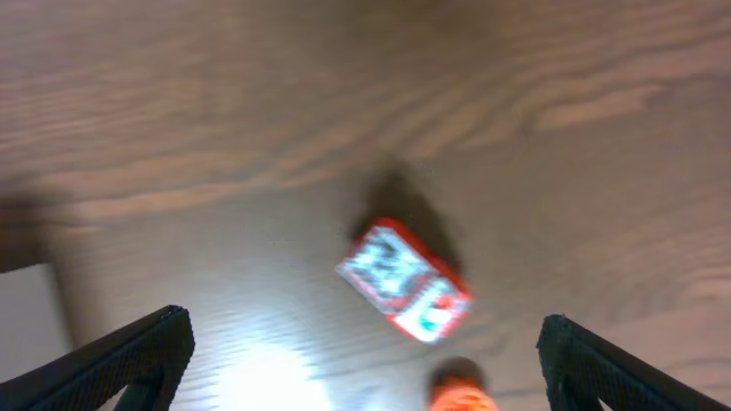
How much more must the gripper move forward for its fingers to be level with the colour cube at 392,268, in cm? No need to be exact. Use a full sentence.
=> To be level with the colour cube at 392,268, the gripper must still advance 13 centimeters.
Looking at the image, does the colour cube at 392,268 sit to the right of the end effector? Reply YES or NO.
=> YES
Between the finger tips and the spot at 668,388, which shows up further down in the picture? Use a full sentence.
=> In the picture, the spot at 668,388 appears further down.
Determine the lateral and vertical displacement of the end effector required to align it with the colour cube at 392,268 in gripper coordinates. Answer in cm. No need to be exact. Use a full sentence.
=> The sideways and vertical offset from the gripper's axis to the colour cube at 392,268 is 2 centimeters right and 7 centimeters down.
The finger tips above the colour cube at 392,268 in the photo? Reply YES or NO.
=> NO.
